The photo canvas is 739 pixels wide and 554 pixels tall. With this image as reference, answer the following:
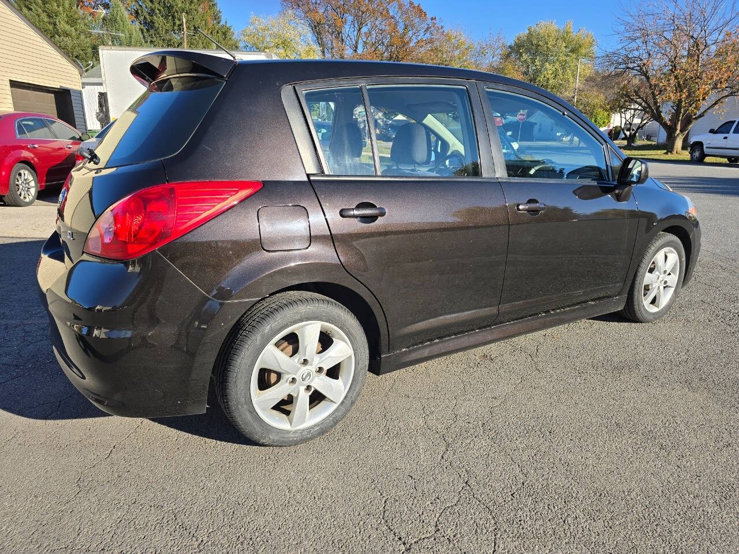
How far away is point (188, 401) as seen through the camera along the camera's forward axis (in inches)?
92.5

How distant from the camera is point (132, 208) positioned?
84.5 inches

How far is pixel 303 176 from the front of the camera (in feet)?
7.95

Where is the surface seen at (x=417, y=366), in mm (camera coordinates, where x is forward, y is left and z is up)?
(3465, -305, -576)

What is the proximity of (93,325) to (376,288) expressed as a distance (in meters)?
1.23

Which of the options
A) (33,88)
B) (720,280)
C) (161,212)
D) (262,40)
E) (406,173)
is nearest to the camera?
(161,212)

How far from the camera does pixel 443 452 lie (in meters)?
2.56

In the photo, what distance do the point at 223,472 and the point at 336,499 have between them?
54 centimetres

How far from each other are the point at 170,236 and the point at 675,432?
2585mm

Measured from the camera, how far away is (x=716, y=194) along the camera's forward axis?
12109mm

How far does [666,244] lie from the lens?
3979mm

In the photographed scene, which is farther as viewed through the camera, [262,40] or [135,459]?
[262,40]

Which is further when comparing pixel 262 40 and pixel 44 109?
pixel 262 40

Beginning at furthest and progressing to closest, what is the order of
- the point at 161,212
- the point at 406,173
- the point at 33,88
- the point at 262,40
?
the point at 262,40
the point at 33,88
the point at 406,173
the point at 161,212

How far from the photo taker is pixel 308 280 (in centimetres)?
239

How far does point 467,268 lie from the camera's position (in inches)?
114

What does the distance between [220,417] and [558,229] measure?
2196 millimetres

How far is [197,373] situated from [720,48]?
31655 mm

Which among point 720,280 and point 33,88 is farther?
point 33,88

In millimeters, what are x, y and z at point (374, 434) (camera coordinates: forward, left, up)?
(2711, -25, -789)

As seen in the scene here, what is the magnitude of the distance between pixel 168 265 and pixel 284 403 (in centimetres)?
90

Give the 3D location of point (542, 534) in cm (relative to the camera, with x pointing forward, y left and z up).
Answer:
(206, -66, -98)

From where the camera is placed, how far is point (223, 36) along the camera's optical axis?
5678 centimetres
